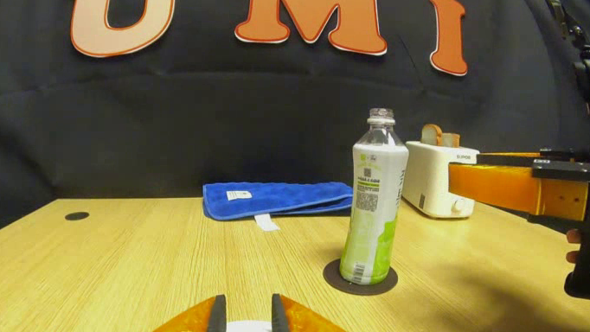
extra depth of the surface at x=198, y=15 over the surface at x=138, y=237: 0.111 m
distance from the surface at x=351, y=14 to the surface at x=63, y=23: 0.690 m
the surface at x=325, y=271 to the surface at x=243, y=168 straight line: 0.369 m
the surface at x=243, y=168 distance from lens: 0.636 m
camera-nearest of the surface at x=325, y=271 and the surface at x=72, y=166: The surface at x=325, y=271
